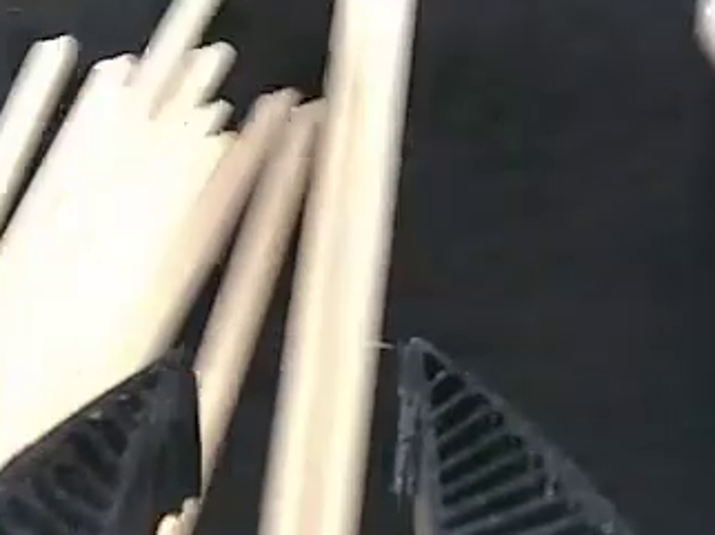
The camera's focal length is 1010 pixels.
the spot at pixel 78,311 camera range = 19.0 centimetres
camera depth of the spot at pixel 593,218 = 20.6 centimetres
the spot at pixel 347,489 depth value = 18.4 centimetres
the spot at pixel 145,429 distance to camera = 11.4 centimetres
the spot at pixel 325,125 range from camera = 20.8 centimetres
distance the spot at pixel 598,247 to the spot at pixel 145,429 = 11.8 centimetres
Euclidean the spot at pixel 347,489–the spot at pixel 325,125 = 7.4 centimetres
